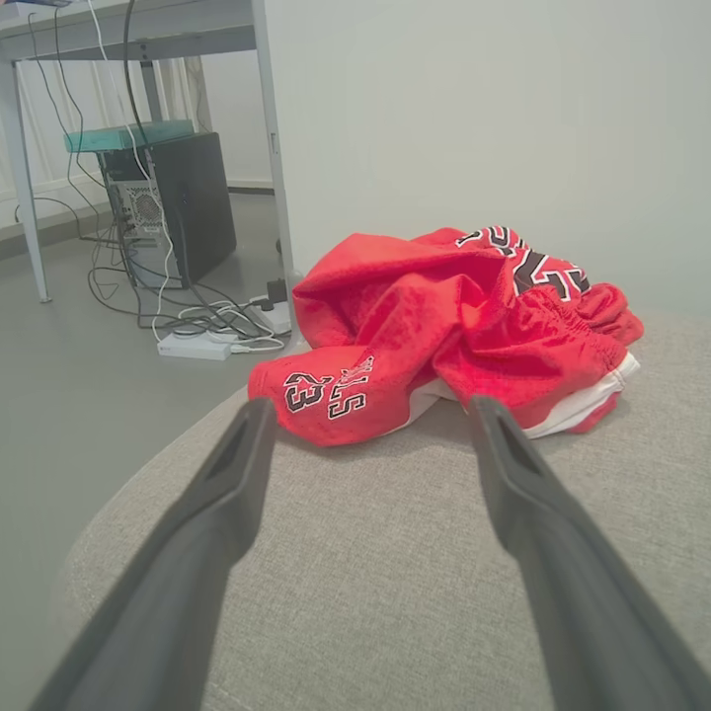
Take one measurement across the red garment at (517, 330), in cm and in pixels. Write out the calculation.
Real size ≈ 27.3 cm
Endpoints: (307, 340), (641, 325)
Apparent size = √((641 - 307)² + (340 - 325)²) = 334 px
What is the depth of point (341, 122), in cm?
82.1
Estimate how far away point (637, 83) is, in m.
0.633
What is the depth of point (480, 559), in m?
0.228
